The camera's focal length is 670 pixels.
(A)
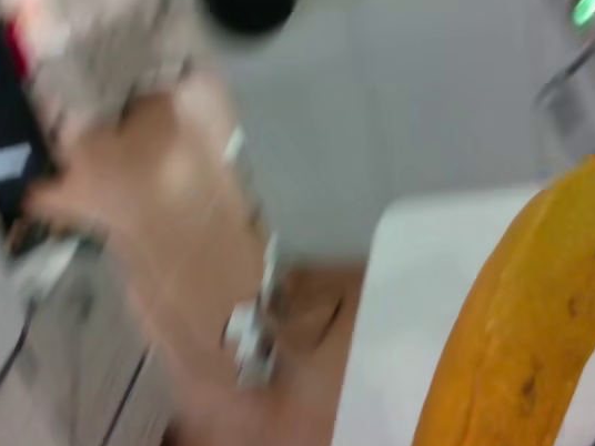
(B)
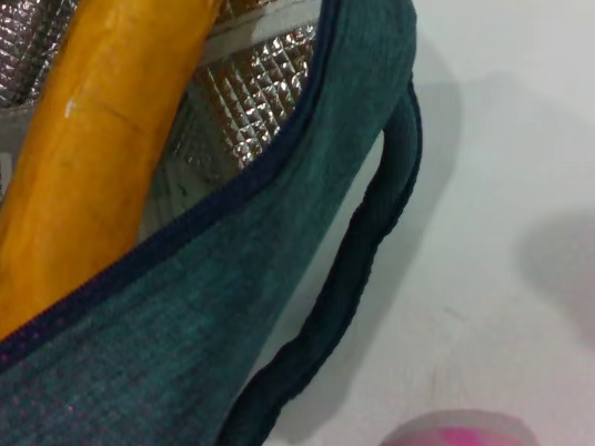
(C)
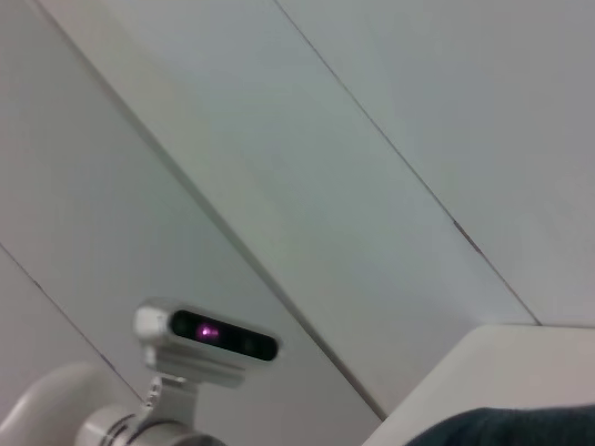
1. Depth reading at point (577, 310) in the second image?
0.24 metres
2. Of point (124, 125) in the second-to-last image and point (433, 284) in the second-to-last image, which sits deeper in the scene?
point (433, 284) in the second-to-last image
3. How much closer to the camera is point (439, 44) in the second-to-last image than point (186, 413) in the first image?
1.31 metres
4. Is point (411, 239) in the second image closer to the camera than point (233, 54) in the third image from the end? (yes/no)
yes
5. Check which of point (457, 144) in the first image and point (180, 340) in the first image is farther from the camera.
point (180, 340) in the first image
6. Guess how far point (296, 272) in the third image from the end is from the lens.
1.96 metres
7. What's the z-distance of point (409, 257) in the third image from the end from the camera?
0.73 metres
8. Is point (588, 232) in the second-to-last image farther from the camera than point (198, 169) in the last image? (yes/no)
no
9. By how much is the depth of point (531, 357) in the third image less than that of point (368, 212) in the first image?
1.03 metres
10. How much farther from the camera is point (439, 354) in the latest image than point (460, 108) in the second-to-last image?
0.72 metres
